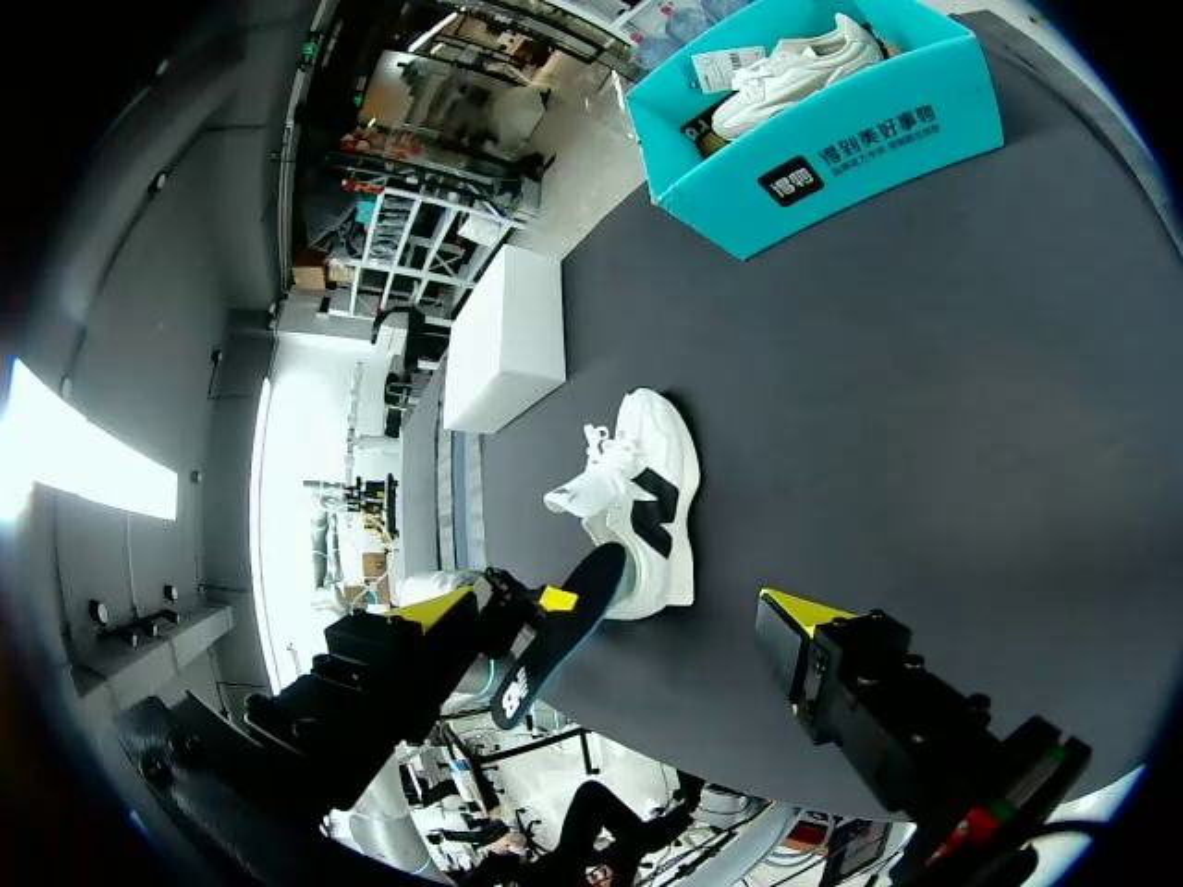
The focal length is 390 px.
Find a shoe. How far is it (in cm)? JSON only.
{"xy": [634, 490], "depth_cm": 44.4}
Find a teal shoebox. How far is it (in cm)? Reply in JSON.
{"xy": [832, 157], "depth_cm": 24.7}
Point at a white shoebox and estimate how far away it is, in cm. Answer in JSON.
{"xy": [507, 359], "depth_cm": 64.8}
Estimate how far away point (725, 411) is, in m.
0.447
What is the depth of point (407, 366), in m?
3.150
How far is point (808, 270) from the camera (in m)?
0.360
